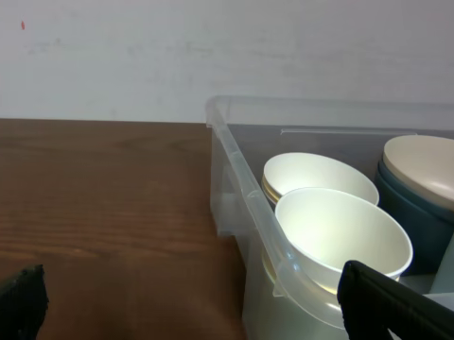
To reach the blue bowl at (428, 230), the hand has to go right.
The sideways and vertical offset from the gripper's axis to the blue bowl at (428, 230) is 0.232 metres to the right and 0.107 metres down.
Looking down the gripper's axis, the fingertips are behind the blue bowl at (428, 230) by 0.165 metres.
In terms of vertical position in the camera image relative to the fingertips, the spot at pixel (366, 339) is further down.
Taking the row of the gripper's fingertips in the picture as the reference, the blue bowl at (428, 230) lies above it.
